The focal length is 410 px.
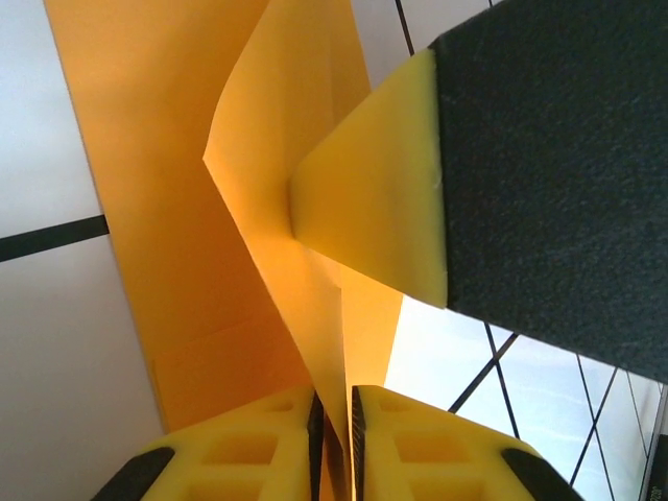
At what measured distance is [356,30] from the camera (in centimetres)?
14.6

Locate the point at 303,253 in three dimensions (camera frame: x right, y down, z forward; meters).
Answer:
(-0.006, 0.000, 0.090)

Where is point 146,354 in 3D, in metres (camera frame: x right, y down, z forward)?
(-0.039, 0.021, 0.085)

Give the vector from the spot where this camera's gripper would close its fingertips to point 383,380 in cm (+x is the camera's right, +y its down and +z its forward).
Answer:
(1.5, 0.7, 4.0)

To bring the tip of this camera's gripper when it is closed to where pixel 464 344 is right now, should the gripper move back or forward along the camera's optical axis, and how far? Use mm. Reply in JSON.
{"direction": "forward", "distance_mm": 77}

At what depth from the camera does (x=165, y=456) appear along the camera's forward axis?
0.206ft

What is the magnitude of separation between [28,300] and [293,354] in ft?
0.201

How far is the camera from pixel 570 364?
251 millimetres

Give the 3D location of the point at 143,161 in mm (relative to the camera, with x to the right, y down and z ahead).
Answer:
(-41, -20, 89)

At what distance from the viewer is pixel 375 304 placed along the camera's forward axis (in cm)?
13.3

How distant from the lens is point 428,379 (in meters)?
0.150

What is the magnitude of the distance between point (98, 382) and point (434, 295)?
2.56 inches

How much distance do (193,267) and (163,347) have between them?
0.061 feet

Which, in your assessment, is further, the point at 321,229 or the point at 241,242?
the point at 241,242

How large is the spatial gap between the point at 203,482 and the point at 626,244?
0.065 m

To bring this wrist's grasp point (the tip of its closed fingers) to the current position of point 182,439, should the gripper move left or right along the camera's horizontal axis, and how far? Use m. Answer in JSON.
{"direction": "left", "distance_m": 0.026}

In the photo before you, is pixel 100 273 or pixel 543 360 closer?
pixel 100 273

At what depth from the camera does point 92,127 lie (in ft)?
0.272

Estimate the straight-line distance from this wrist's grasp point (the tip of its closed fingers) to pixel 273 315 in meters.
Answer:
0.028

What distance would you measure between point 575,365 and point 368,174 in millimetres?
255

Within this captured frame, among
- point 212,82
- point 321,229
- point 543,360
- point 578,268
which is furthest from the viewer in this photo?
point 543,360

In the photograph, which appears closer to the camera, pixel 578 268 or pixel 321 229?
pixel 578 268

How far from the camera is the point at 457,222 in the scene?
0.060 meters

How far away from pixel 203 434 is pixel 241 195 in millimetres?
43

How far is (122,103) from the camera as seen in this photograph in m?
0.087

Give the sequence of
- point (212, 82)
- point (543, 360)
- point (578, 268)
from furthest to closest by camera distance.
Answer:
1. point (543, 360)
2. point (212, 82)
3. point (578, 268)

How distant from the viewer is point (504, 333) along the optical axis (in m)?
0.196
